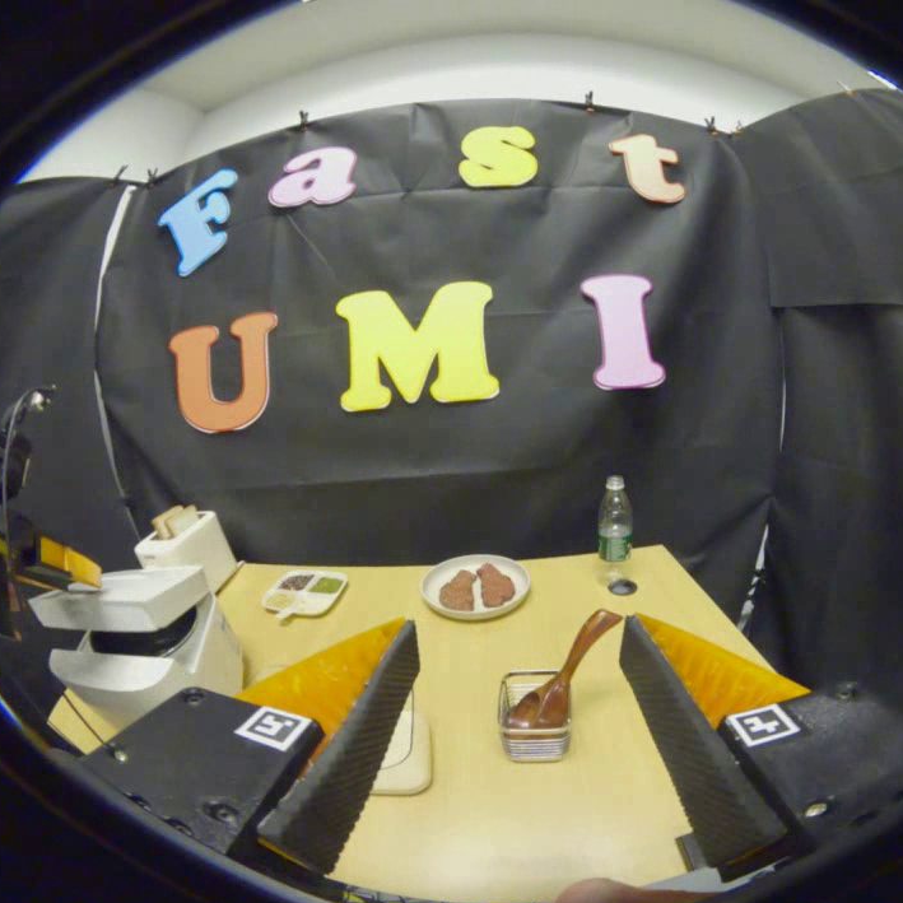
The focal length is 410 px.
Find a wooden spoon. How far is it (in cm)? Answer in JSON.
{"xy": [541, 708], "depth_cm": 35.0}
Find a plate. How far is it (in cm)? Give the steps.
Position in the image: (440, 575)
Endpoints: (420, 587), (530, 587)
Span in pixels = 530 - 420 = 110 px
True span ≈ 20.5 cm
Depth = focal length × true span / span in pixels = 410 × 20.5 / 110 = 76.4 cm
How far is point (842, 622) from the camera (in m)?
0.683
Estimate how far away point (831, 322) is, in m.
0.682
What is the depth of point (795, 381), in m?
0.845
